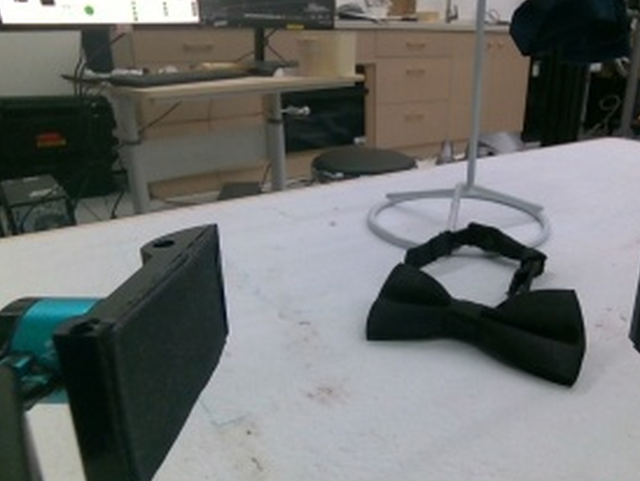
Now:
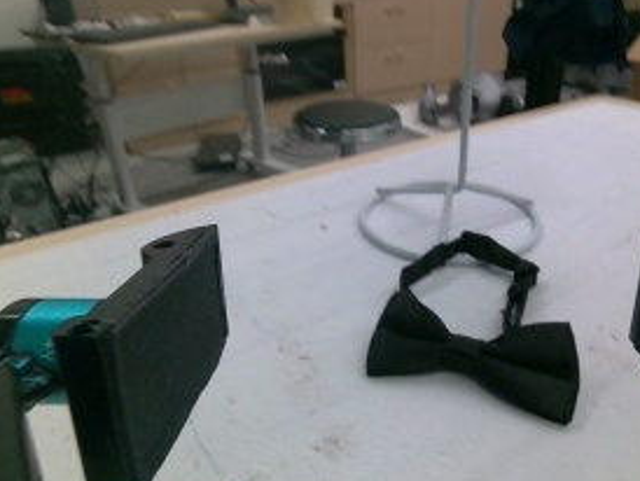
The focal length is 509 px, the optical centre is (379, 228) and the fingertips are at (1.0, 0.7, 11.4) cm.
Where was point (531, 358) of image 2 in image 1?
[535, 321]
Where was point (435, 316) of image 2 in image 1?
[438, 283]
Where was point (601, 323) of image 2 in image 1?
[610, 306]
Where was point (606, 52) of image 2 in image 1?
[610, 47]
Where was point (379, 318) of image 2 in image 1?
[381, 288]
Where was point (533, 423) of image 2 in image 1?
[536, 384]
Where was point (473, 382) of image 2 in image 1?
[475, 348]
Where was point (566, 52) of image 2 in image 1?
[572, 47]
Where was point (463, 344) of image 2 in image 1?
[466, 308]
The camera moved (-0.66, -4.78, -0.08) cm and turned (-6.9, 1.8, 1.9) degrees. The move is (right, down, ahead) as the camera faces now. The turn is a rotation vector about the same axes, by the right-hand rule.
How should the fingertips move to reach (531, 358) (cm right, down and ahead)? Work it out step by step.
In image 1: (535, 321)
Lens distortion: small
With the camera's turn undone = (535, 321) rotated by (6.9, -1.8, -1.9) degrees = (518, 253)
Disparity in y = 253 − 358 = -105 px
Pixels from centre = 253 − 228 = 25 px
Depth = (focal length × move down − pixels from centre × move ahead) ÷ disparity = (509 × (-4.78) − 25 × (-0.08)) ÷ (-105) = (-2433.02 − (-2)) ÷ (-105) = -2431.02 ÷ (-105) = 23.2 cm
Right of the camera = (x − centre x) × depth ÷ focal length = (531 − 379) × 23.2 ÷ 509 = 6.9 cm
Down from the camera = (y − centre y) × depth ÷ focal length = (358 − 228) × 23.2 ÷ 509 = 5.9 cm
Offset = (right, down, depth) − fingertips = (6.9, 5.9, 23.2) − (1.0, 0.7, 11.4) = (5.9, 5.2, 11.8) cm
Between the fingers? no
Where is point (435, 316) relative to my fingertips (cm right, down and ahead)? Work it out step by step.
In image 1: (438, 283)
Lens distortion: small
With the camera's turn undone = (438, 283) rotated by (6.9, -1.8, -1.9) degrees = (422, 220)
Disparity in y = 220 − 316 = -96 px
Pixels from centre = 220 − 228 = -8 px
Depth = (focal length × move down − pixels from centre × move ahead) ÷ disparity = (509 × (-4.78) − (-8) × (-0.08)) ÷ (-96) = (-2433.02 − 0.64) ÷ (-96) = -2433.66 ÷ (-96) = 25.4 cm
Right of the camera = (x − centre x) × depth ÷ focal length = (435 − 379) × 25.4 ÷ 509 = 2.8 cm
Down from the camera = (y − centre y) × depth ÷ focal length = (316 − 228) × 25.4 ÷ 509 = 4.4 cm
Offset = (right, down, depth) − fingertips = (2.8, 4.4, 25.4) − (1.0, 0.7, 11.4) = (1.8, 3.7, 14.0) cm
Between the fingers? no
